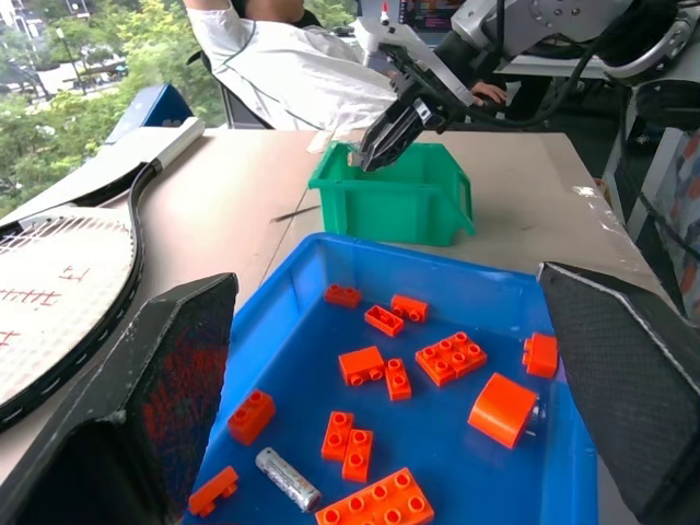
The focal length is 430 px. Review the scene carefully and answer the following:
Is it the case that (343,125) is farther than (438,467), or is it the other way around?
(343,125)

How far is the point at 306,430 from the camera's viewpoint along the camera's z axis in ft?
0.931

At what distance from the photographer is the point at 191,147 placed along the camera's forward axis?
72.5cm

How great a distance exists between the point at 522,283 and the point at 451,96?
6.32 inches

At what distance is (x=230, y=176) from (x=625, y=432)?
24.27 inches

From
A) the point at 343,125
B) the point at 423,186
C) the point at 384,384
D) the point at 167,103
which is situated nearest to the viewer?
the point at 384,384

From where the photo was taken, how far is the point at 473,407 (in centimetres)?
29.2

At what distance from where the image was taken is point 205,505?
24.0 cm

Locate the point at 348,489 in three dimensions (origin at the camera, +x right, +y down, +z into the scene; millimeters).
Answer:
(-1, 132, 252)

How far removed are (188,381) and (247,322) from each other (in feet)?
0.767

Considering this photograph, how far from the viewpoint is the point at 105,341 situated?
368 mm

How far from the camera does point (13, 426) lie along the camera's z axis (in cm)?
30.2

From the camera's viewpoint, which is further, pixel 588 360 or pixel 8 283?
pixel 8 283

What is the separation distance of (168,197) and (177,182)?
0.048 m

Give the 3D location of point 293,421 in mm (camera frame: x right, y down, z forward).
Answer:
(-38, 105, 289)

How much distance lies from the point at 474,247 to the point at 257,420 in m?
0.282

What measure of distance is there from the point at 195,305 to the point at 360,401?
0.243 m

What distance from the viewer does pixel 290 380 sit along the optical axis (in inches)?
12.48

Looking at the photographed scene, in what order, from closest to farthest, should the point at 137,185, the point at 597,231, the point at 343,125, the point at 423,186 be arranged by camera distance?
the point at 423,186 → the point at 597,231 → the point at 137,185 → the point at 343,125

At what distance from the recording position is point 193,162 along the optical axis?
67.7cm

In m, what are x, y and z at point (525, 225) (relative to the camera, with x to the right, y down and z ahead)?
(0.196, -0.044, 0.482)

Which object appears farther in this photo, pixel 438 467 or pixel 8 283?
pixel 8 283

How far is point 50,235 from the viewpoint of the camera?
50.0 centimetres
